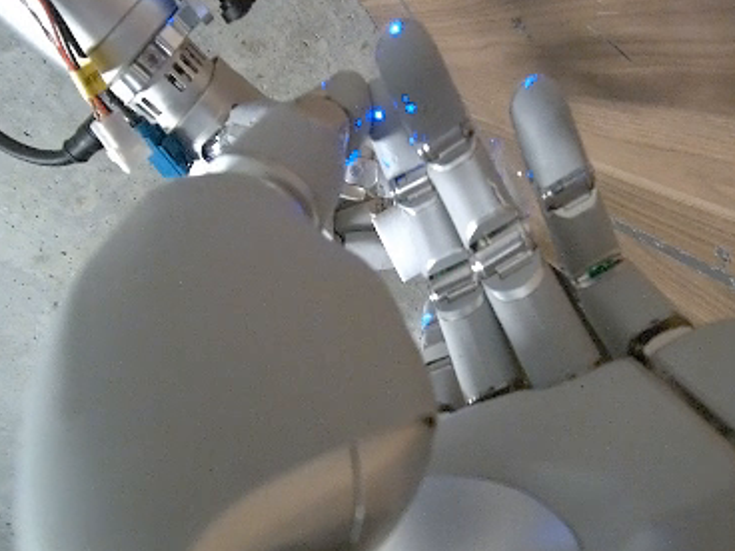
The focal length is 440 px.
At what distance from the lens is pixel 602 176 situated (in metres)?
0.402

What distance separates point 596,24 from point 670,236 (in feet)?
0.620

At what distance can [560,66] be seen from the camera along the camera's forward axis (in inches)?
13.51

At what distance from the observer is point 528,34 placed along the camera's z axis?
0.357 metres

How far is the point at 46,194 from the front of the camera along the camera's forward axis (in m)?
0.794

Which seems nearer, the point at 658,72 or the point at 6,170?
the point at 658,72

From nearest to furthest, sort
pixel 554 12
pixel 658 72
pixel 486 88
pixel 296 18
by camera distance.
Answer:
pixel 658 72
pixel 554 12
pixel 486 88
pixel 296 18

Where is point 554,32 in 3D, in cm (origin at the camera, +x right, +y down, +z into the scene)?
(14.2, -16.8, 32.1)

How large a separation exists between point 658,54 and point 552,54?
0.114m

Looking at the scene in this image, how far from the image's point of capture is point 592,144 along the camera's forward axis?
0.378 m

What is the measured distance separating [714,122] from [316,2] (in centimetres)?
68.3

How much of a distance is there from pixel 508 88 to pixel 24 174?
2.442 feet

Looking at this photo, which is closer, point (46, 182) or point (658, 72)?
point (658, 72)

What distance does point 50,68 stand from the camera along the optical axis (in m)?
0.736

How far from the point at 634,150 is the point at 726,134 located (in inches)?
3.78

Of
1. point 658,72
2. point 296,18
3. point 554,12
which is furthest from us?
point 296,18

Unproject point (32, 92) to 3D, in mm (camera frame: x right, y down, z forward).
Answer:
(-482, -246, 743)

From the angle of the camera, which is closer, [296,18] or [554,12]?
[554,12]

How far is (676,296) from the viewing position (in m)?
0.422

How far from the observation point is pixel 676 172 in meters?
0.294

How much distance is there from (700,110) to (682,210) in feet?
0.335

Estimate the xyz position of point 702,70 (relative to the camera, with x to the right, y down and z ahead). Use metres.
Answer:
(0.182, -0.102, 0.219)

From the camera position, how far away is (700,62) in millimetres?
217
